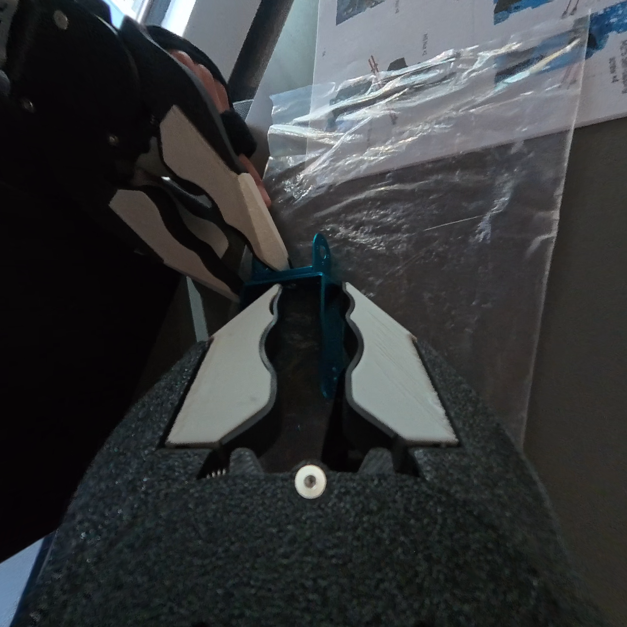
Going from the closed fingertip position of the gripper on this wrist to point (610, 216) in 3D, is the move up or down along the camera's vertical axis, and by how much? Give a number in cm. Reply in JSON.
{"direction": "up", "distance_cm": 2.5}

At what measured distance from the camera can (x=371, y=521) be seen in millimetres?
46

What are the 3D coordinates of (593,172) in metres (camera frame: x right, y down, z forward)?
(0.120, -0.061, 0.113)

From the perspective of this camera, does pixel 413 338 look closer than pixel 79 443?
Yes

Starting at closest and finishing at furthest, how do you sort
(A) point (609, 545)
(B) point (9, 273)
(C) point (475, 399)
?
(C) point (475, 399)
(A) point (609, 545)
(B) point (9, 273)

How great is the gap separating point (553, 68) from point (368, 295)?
137mm

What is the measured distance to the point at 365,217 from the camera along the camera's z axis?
15.8 centimetres

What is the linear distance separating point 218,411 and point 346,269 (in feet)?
0.37

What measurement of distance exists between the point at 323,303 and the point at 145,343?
0.19 metres

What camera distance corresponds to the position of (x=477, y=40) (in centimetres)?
14.4

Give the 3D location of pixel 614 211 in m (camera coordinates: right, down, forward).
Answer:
(0.124, -0.042, 0.108)

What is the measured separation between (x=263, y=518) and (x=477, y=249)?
0.454 feet

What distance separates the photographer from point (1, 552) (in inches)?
7.18

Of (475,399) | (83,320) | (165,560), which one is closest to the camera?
(165,560)

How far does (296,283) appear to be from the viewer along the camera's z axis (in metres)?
0.16

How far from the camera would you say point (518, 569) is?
41 millimetres

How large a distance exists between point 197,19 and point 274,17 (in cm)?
40.3

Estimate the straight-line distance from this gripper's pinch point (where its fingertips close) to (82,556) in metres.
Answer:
0.13

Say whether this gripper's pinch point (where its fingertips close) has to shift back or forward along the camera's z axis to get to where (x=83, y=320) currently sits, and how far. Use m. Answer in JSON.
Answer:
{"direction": "forward", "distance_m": 0.040}

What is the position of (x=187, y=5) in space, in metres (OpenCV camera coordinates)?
(-0.587, -1.441, 1.229)

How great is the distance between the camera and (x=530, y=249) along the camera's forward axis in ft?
0.39

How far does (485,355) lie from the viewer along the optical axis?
4.74 inches

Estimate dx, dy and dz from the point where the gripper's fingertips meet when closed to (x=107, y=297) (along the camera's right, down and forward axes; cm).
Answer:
(-15.8, 0.3, 5.1)

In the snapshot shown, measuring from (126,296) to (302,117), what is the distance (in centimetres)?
19.5

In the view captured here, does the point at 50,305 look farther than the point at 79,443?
No

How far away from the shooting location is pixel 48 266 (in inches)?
6.81

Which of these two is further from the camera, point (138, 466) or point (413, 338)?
point (413, 338)
